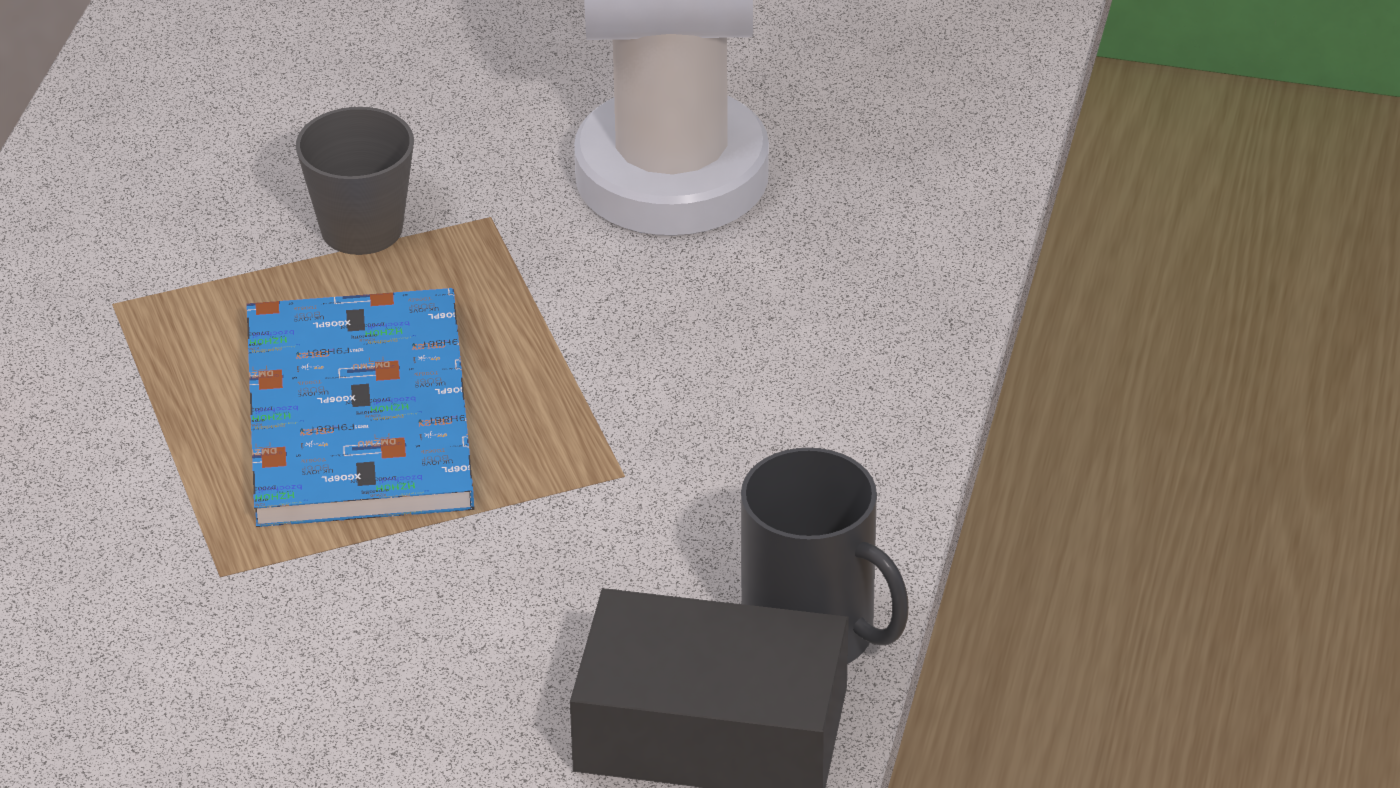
(1) What is the distance between the camera and the cup at (357,176)? A rough figure will do. Write numbers in words.
Solution: two hundred seventy-seven centimetres
(2) How far does the box at (708,693) lie from the point of view of this shot? A rough figure will do. Write numbers in words.
Solution: two hundred forty-two centimetres
(3) Which has the lower depth value, the mug at (817,543) or the surface at (612,135)?
Solution: the mug at (817,543)
(4) Say which is nearer to the lens: the surface at (1279,600) or the surface at (766,548).
Solution: the surface at (766,548)
(5) The surface at (923,676) and the surface at (97,632): which is further from the camera?
Solution: the surface at (923,676)
(6) The cup at (357,176) is how far from the surface at (97,632)? A rough figure will do. Write numbers in words.
Solution: thirty-nine centimetres
